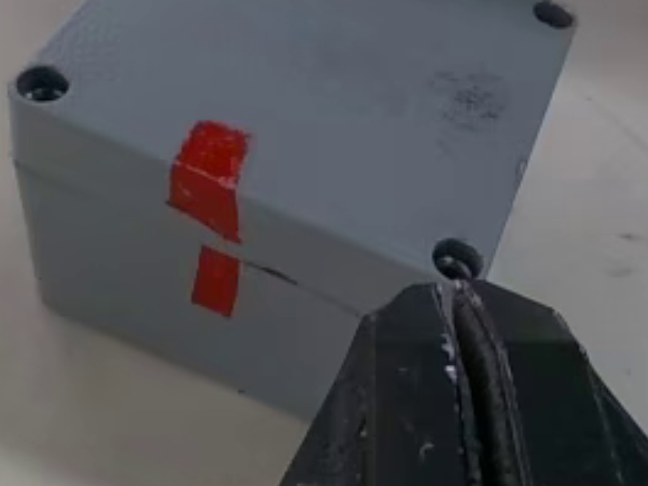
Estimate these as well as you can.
Let me know how far beyond the surface at <268, 173> the surface at <268, 423> sits along the viewing direction. 3.6 centimeters, approximately.
What's the camera's distance to the flat grey lid at <308, 69>? Depth: 15.6 centimeters.
What is the distance between the camera and the surface at <303, 138>? 14.7 centimeters, roughly.
How far does the surface at <413, 386> lie from the point of view of this shot? Close to 7.4 centimeters.
